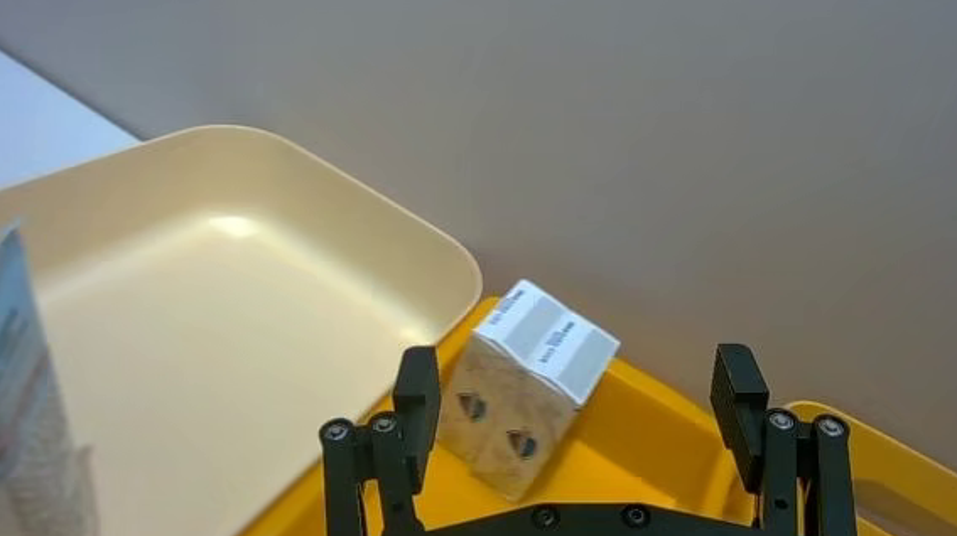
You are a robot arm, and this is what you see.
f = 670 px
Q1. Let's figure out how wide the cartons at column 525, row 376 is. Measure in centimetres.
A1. approximately 7.1 cm

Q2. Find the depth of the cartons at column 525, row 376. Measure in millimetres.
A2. approximately 347 mm

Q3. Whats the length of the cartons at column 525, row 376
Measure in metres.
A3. approximately 0.112 m

